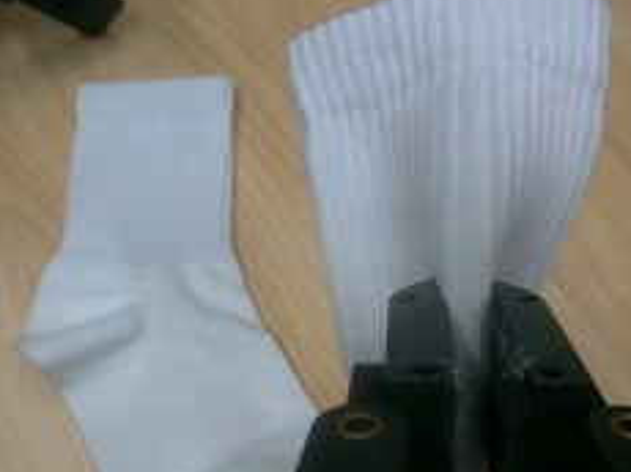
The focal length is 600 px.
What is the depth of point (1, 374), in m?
0.231
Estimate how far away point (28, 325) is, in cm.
23.8
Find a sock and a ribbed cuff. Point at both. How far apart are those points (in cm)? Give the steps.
Sock: pixel (149, 344), depth ~ 23.8 cm
Ribbed cuff: pixel (149, 190), depth ~ 26.5 cm
Difference in the image plane ~ 6.8 cm
Depth difference = 26.5 - 23.8 = 2.7 cm
Distance = sqrt(difference in the image plane**2 + depth difference**2) = sqrt(6.8**2 + 2.7**2) = 7.3 cm
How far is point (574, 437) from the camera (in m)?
0.076
